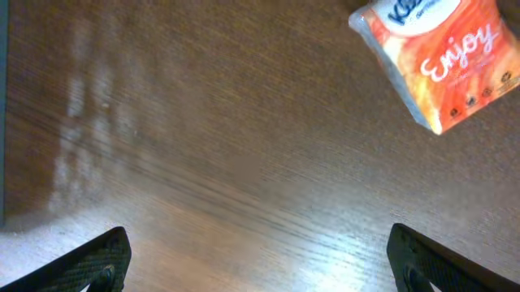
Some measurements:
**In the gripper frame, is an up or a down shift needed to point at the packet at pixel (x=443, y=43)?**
up

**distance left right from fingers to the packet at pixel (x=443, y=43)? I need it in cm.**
right: 8.2 centimetres

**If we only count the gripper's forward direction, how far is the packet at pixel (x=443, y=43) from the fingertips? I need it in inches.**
2.1 inches

